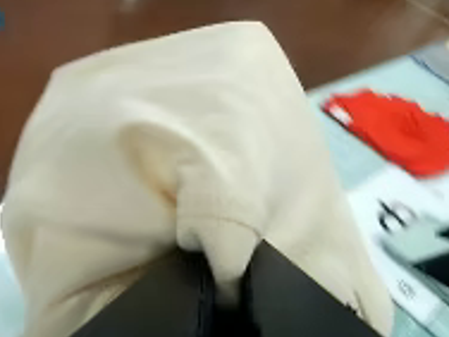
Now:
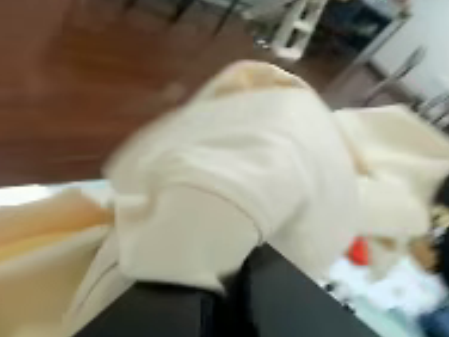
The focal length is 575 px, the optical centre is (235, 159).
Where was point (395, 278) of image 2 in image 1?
out of view
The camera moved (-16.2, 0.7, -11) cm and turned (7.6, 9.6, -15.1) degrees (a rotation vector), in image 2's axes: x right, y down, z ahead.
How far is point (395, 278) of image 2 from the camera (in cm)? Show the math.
Match in image 1: out of view, so can't triangulate
Depth by eye ≈ 142.2 cm
